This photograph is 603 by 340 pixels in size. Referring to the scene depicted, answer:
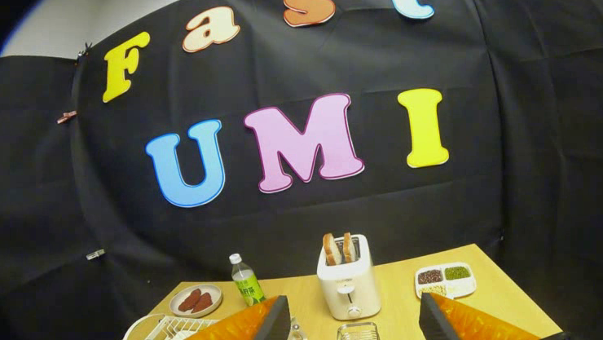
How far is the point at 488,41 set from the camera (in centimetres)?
78.8

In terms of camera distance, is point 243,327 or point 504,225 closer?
point 243,327

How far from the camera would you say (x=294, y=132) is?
841mm

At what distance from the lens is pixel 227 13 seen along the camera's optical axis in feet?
2.799

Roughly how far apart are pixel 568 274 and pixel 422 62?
3.344 feet

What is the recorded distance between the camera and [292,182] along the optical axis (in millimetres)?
855

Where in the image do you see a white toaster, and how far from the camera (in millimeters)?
(349, 279), 499 millimeters

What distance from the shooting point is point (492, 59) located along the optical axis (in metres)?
0.789

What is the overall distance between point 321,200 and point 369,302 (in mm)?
420

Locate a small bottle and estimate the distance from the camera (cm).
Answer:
(245, 279), 61.3 cm

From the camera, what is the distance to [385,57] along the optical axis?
0.814 metres

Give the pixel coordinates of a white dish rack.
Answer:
(187, 333)

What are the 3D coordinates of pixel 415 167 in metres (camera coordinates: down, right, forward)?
(-0.014, 0.375, 0.824)

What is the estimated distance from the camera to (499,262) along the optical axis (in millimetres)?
857

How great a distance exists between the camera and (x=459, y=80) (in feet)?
2.614

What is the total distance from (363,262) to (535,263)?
763 mm

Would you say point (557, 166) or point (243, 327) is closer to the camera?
point (243, 327)

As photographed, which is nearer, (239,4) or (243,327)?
(243,327)

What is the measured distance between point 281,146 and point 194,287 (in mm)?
639

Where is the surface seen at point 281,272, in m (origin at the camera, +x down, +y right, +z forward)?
(0.413, -0.084, 0.887)
